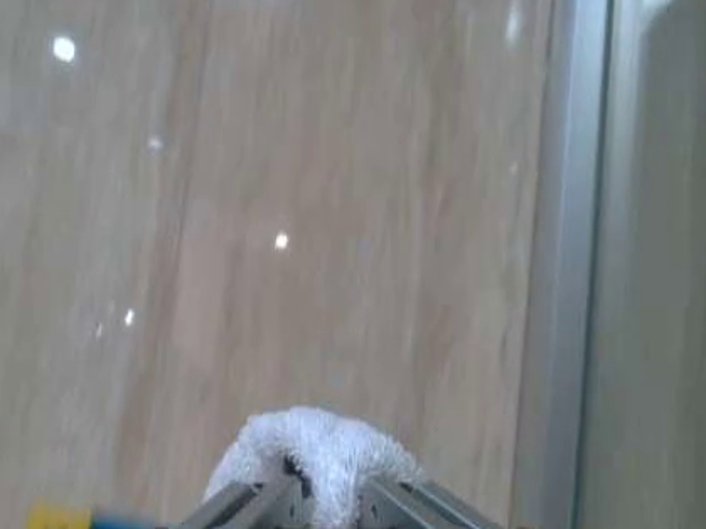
- How far does point 590,95 lie from the point of view of this shot? A rough figure will do.
- 38 cm
- Quick check: how far is point 194,248 from point 499,29? A rough figure will do.
- 24 cm
- Give me the depth of point 607,48. A rough figure will do.
- 38 cm
- Estimate the real-world distance between point 196,229 and point 607,48. A rough figure will do.
- 29 cm
